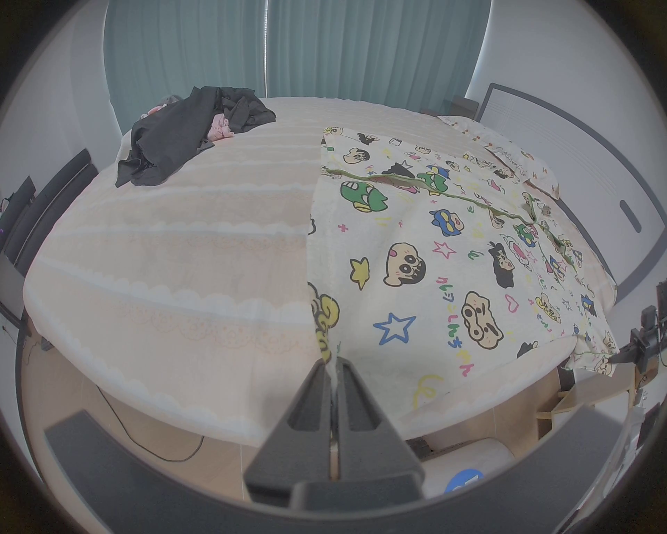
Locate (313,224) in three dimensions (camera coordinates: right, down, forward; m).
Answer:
(-0.015, -0.034, 0.140)

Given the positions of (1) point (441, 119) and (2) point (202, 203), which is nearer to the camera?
(2) point (202, 203)

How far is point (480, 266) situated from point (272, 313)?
0.617 feet

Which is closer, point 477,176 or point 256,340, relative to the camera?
point 256,340

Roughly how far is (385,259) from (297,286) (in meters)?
0.070

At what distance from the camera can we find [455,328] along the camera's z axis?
108mm

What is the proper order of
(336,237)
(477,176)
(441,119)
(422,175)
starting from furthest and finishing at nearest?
(441,119) → (477,176) → (422,175) → (336,237)

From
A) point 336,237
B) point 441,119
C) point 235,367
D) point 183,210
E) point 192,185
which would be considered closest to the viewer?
point 235,367

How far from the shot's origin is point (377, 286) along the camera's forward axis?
123 mm

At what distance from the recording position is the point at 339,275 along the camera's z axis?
12.3 cm

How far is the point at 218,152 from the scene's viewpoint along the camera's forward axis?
273 millimetres

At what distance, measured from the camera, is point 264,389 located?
9.0 centimetres

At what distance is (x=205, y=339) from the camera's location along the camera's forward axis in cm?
9.9

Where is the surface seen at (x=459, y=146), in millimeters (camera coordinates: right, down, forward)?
(450, -425, 479)

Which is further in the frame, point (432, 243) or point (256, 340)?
point (432, 243)

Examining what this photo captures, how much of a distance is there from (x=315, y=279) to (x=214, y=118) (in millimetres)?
489

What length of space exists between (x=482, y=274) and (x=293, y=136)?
0.410 metres

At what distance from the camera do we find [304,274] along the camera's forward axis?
0.131 m

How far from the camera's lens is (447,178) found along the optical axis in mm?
240

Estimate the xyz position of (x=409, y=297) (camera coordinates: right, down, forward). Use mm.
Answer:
(54, 22, 120)

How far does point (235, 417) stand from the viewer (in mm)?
81

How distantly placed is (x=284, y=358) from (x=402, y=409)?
7.7 cm

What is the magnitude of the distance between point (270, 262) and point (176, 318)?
84mm
